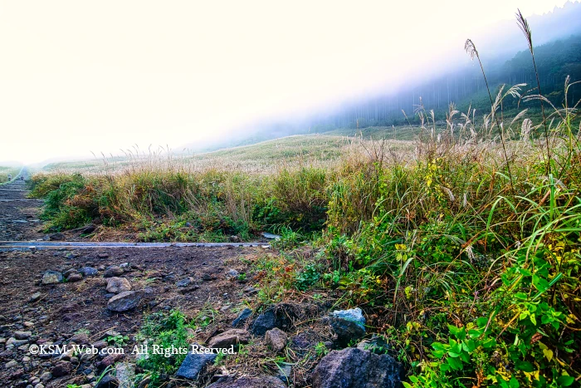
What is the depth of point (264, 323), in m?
2.150
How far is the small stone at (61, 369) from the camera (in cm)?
186.8
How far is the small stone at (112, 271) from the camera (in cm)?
334.8
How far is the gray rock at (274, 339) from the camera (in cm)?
195.9
